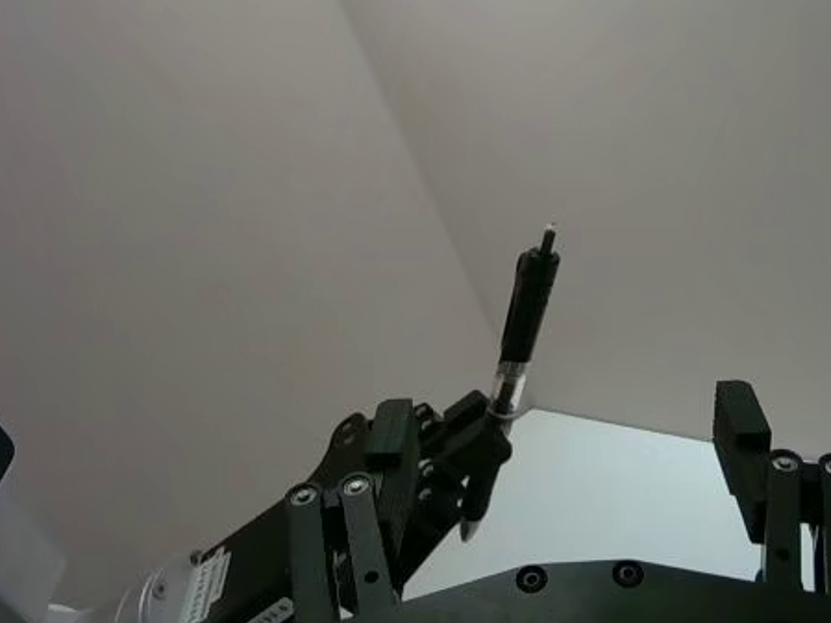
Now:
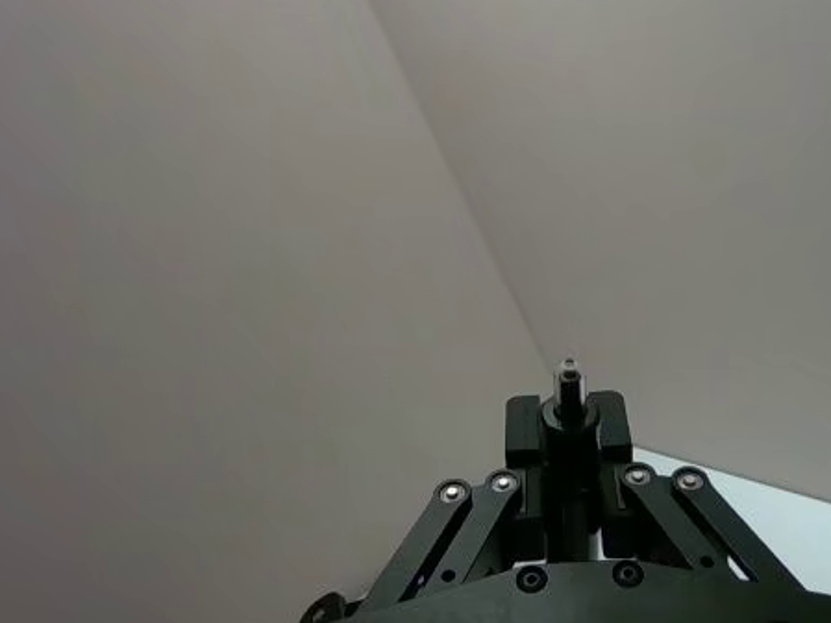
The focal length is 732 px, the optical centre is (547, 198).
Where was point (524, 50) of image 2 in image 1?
[487, 61]
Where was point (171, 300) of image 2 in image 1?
[164, 278]
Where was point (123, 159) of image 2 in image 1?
[123, 150]
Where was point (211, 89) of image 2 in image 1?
[204, 90]
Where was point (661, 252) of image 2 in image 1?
[602, 235]
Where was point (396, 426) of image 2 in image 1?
[365, 399]
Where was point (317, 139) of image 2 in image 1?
[298, 137]
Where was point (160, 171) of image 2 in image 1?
[156, 161]
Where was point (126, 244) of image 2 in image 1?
[125, 227]
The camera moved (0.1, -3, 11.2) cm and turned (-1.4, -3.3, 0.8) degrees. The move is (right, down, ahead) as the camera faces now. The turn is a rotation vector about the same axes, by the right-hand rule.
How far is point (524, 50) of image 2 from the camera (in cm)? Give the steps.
Match in image 1: (487, 61)
Lens distortion: small
Corrected for the turn = (487, 61) rotated by (1.4, 3.3, -0.8) degrees = (527, 43)
Disparity in y = 43 - 50 = -7 px, too small to triangulate
Depth ~ 70.8 cm
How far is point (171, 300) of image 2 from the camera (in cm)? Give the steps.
Match in image 1: (164, 278)
Lens distortion: small
Corrected for the turn = (164, 278) rotated by (1.4, 3.3, -0.8) degrees = (218, 263)
Disparity in x = 218 - 171 = 47 px
Pixels from centre = 218 - 547 = -329 px
Depth = (focal length * move right - pixels from centre * move ahead) / disparity = (732 * 0.1 - (-329) * 11.2) / 47 = (73.2 - (-3684.8)) / 47 = 3758 / 47 = 80.0 cm
